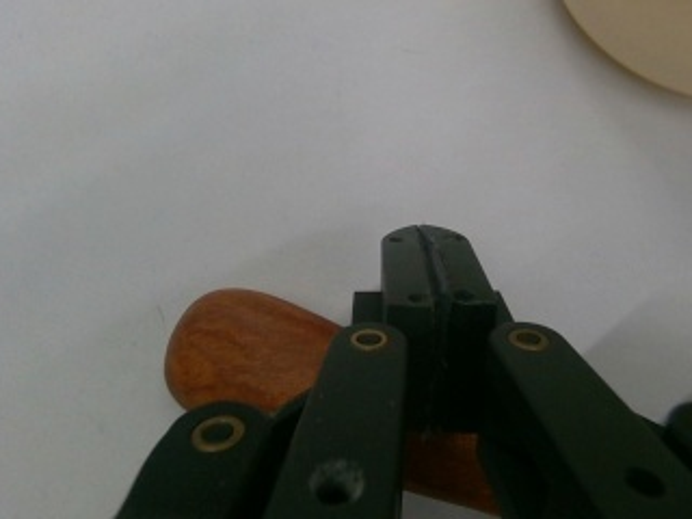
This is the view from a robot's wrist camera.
Q: How much more remote from the camera is the spot at pixel column 316, row 52 than the spot at pixel column 667, row 340?
Options: 8.5 cm | 2.2 cm | 4.3 cm
A: 2.2 cm
Q: how far is it the spot at pixel column 502, row 61 to the spot at pixel column 331, row 213
Options: 3.3 cm | 7.0 cm
A: 7.0 cm
Q: how far is it the spot at pixel column 288, row 202 to the spot at pixel column 176, row 165
Options: 10.5 cm | 3.3 cm | 5.9 cm | 1.8 cm
A: 3.3 cm
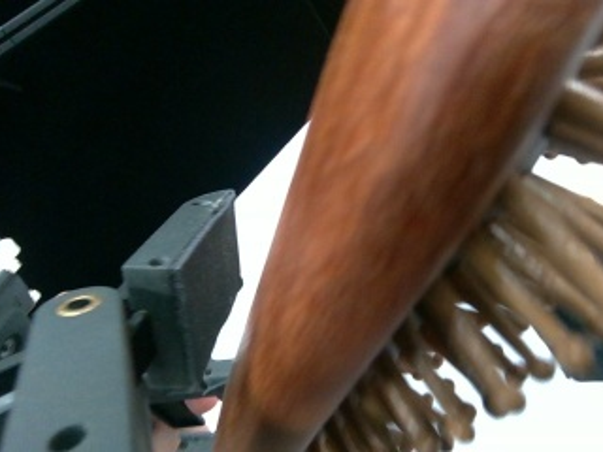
Q: How much more remote from the camera is the spot at pixel column 68, row 272 than the spot at pixel column 566, row 234?
Options: 202.9 cm | 52.6 cm | 103.4 cm
A: 103.4 cm
Q: how far is it the spot at pixel column 164, row 204 to the spot at pixel column 130, row 106
Options: 44.3 cm | 15.6 cm | 9.3 cm | 26.3 cm
A: 26.3 cm
Q: how far is it the spot at pixel column 208, row 153 to the spot at pixel column 157, row 32
Options: 47.7 cm | 21.5 cm | 32.0 cm
A: 32.0 cm
